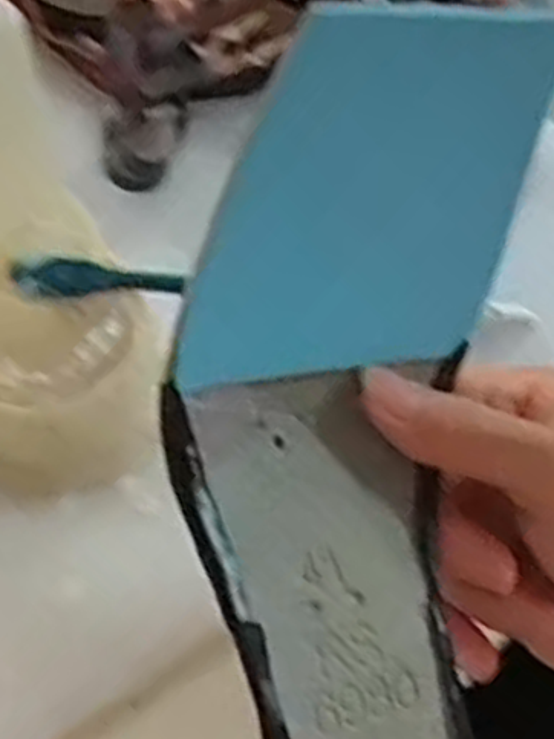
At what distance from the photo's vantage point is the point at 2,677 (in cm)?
32.4

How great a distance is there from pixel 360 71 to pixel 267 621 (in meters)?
0.123

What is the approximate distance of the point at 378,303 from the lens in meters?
0.273

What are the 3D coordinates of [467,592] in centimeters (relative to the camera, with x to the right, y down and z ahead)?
(5.0, 5.9, 27.6)

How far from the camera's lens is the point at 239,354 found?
0.838 ft

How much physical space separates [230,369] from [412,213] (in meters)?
0.058

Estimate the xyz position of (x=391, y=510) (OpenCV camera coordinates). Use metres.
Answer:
(0.029, 0.036, 0.272)

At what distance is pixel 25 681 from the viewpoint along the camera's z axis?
1.060 ft

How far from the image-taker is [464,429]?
267mm

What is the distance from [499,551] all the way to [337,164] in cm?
10.6

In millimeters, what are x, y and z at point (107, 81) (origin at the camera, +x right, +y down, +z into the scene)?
(-74, -125, 471)

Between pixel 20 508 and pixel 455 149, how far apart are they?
192 millimetres

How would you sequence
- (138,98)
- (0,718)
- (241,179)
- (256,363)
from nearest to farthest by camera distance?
(241,179) → (256,363) → (0,718) → (138,98)

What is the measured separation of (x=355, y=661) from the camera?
0.817 feet

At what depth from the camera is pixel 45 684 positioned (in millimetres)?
323

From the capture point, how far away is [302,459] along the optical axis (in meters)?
0.268

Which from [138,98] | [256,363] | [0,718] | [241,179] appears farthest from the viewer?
[138,98]

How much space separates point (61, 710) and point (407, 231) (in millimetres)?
179

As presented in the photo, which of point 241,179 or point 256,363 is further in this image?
point 256,363

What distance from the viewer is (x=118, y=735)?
31.2cm

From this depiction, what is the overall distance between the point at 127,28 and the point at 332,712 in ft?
1.105

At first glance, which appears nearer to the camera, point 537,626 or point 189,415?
point 189,415

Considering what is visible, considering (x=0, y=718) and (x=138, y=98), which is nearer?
(x=0, y=718)
